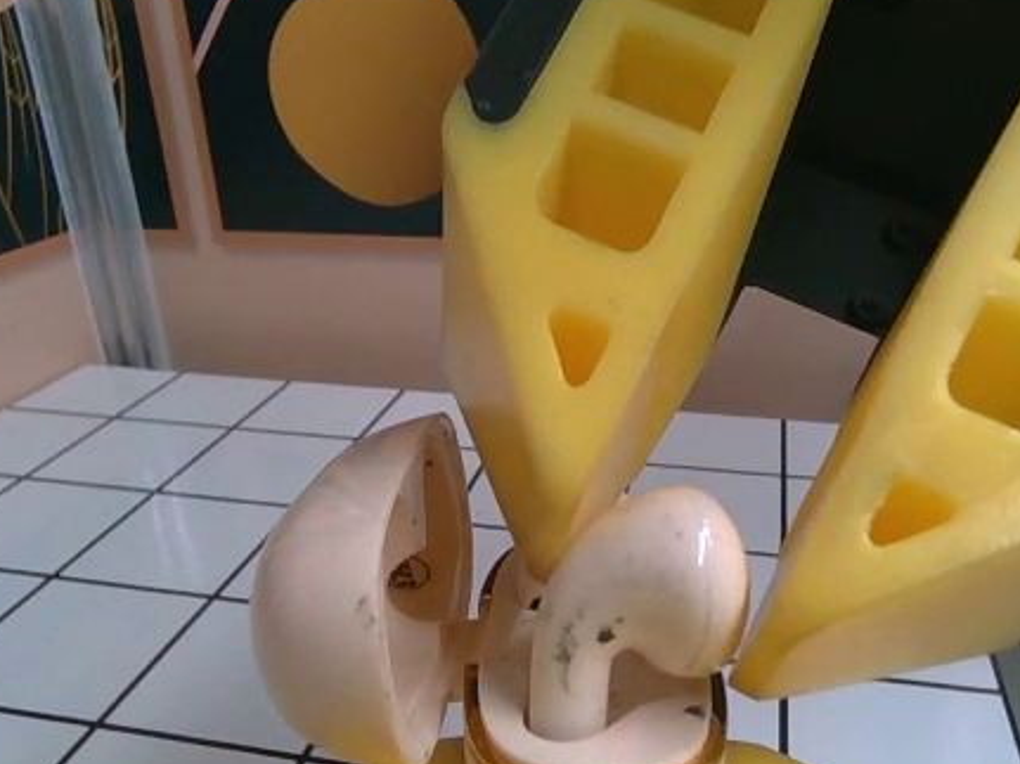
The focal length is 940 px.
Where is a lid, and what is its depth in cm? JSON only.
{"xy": [363, 580], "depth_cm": 7.2}
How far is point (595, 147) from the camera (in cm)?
8.0
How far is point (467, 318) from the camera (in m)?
0.08
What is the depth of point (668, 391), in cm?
8.8
